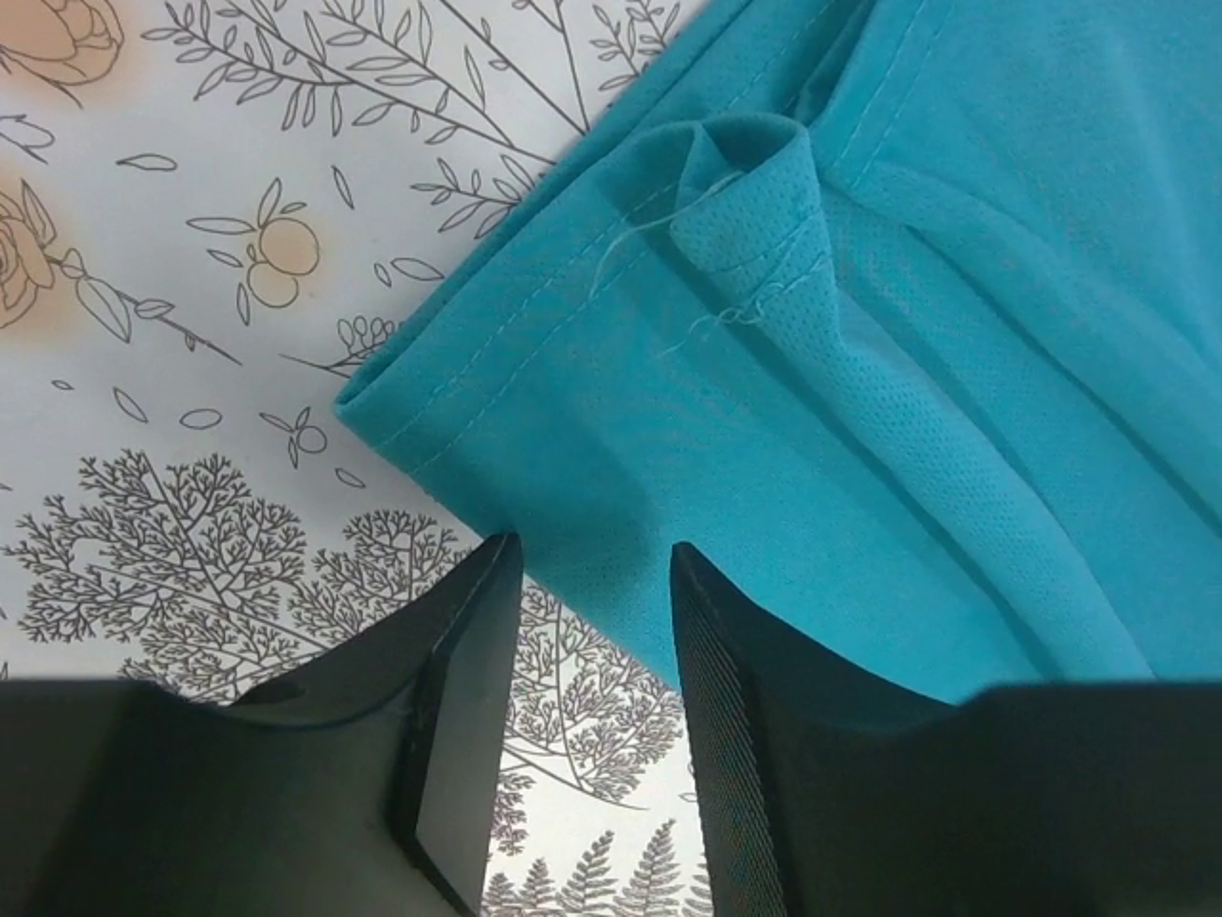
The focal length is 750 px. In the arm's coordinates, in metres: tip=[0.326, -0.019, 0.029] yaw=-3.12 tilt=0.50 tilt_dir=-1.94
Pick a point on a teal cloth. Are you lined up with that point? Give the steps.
Teal cloth: at (854, 316)
Where the gripper would land: (580, 533)
Gap right in the picture ≈ 0.050 m
Gap up in the picture ≈ 0.046 m
Picture right, in the arm's axes = (cos(yaw), sin(yaw)) = (cos(-3.12), sin(-3.12)) = (-1.000, -0.022)
Picture up, in the arm's axes = (-sin(yaw), cos(yaw)) = (0.022, -1.000)
Move = gap right × picture right + gap up × picture up = 0.050 × (-1.000, -0.022) + 0.046 × (0.022, -1.000) = (-0.049, -0.047) m
Goal = tip + move = (0.326, -0.019) + (-0.049, -0.047) = (0.277, -0.066) m
Length of the move = √((-0.049)² + (-0.047)²) = 0.068 m
Lined up (within 0.02 m)? 0.068 ≥ 0.02, so no
